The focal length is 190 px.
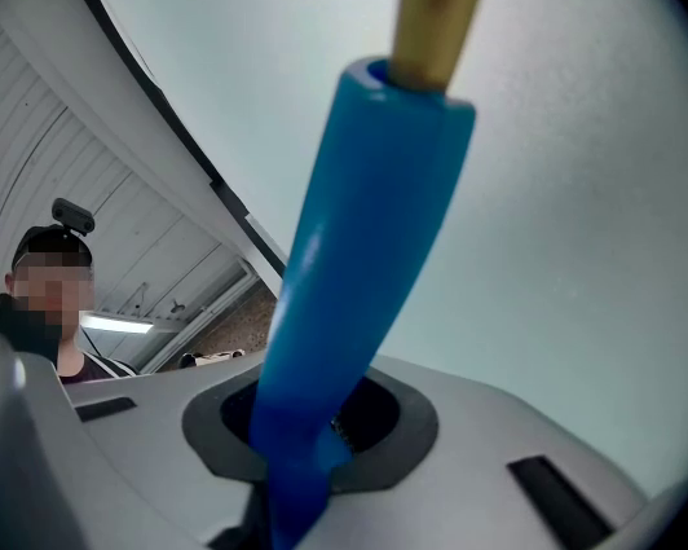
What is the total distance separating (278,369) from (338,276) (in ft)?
0.119

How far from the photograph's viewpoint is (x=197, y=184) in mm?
1083

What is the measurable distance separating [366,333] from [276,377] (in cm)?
3.3

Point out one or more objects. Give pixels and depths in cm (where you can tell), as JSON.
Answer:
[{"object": "glass", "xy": [580, 189]}, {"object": "blue handle", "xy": [347, 280], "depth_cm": 4.4}]

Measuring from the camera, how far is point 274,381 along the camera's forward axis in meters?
0.057

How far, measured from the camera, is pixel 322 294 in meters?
0.045

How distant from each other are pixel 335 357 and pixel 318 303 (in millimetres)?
18

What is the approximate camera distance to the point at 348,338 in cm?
5.0

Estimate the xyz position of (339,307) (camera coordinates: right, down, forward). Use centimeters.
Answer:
(-0.1, 0.8, 4.6)

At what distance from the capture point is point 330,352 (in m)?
0.052

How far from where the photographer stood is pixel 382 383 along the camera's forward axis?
0.249ft

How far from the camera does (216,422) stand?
1.80 inches

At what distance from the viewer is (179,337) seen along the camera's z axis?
2312mm

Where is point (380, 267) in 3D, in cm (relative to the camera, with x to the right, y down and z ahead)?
(0.8, -0.2, 4.3)
